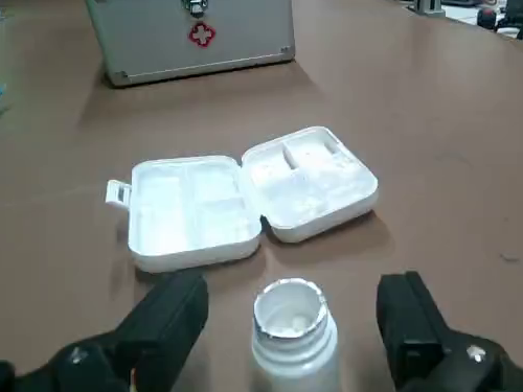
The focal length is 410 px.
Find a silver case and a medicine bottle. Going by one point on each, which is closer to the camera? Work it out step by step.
Silver case: pixel (189, 4), depth ≈ 49.1 cm
Medicine bottle: pixel (292, 348), depth ≈ 13.6 cm
Compare the depths: 13.6 < 49.1
Closer: medicine bottle
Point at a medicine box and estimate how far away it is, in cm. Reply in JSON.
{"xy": [248, 198], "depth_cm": 27.4}
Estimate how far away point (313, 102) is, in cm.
44.6
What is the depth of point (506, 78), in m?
0.476
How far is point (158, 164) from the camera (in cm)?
30.1
